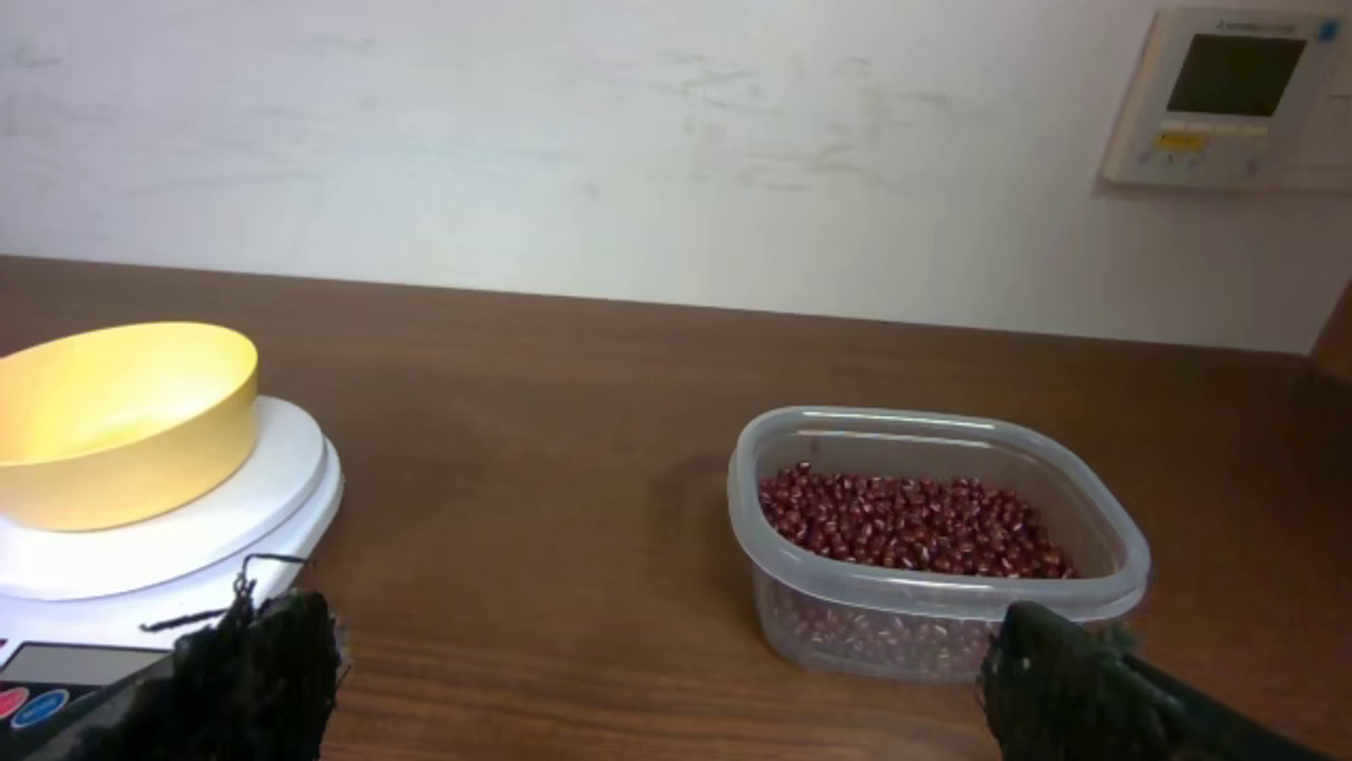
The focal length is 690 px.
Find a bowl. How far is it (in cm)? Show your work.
Pixel: (860, 620)
Edges: (740, 544), (1146, 544)
Span in the image = 1146 - 740 = 406 px
True span: about 15.9 cm
Distance from the camera = focal length * true span / span in the image = 690 * 15.9 / 406 = 27.0 cm
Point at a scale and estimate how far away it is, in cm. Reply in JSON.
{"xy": [91, 582], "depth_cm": 27.0}
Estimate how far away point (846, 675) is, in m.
0.291
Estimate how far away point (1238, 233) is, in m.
0.571
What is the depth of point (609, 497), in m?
0.385
